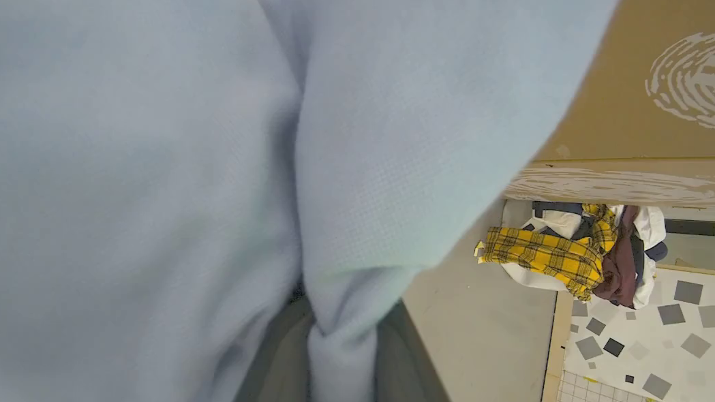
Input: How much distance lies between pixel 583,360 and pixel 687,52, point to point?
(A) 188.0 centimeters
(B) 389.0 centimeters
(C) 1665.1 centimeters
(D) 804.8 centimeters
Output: A
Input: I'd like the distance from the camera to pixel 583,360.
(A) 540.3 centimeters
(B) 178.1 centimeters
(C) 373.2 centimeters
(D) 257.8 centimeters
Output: B
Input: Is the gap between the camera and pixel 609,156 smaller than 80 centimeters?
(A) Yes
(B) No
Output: A
